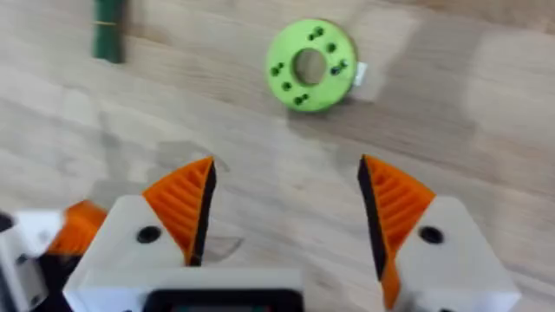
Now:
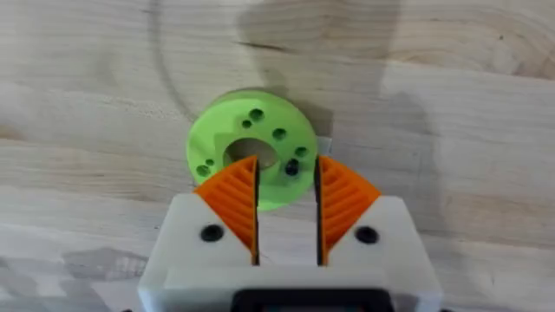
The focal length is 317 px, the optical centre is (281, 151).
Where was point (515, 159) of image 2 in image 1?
[511, 99]
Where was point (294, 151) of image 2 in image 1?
[339, 61]
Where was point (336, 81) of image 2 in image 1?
[377, 19]
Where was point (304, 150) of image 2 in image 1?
[346, 65]
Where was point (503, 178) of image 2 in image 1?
[501, 117]
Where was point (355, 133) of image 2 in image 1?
[386, 63]
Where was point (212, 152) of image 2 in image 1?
[284, 57]
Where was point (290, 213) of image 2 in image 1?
[328, 128]
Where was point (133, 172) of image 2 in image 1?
[226, 77]
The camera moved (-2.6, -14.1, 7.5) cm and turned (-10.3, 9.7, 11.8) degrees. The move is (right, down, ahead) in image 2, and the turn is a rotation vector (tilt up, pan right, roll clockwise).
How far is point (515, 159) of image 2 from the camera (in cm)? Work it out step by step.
Same point in image 1: (511, 99)
Lens distortion: small
Corrected for the turn = (511, 99) rotated by (10.3, -9.7, -11.8) degrees = (428, 7)
Disparity in y = 7 - 159 = -152 px
Pixels from centre = 7 - 151 = -144 px
Depth = (focal length * move down - pixels from centre * move ahead) / disparity = (317 * (-14.1) - (-144) * 7.5) / (-152) = (-4469.7 - (-1080)) / (-152) = -3389.7 / (-152) = 22.3 cm
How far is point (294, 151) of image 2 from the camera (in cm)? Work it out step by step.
Same point in image 1: (339, 61)
Lens distortion: small
Corrected for the turn = (339, 61) rotated by (10.3, -9.7, -11.8) degrees = (260, -8)
Disparity in y = -8 - 151 = -159 px
Pixels from centre = -8 - 151 = -159 px
Depth = (focal length * move down - pixels from centre * move ahead) / disparity = (317 * (-14.1) - (-159) * 7.5) / (-159) = (-4469.7 - (-1192.5)) / (-159) = -3277.2 / (-159) = 20.6 cm
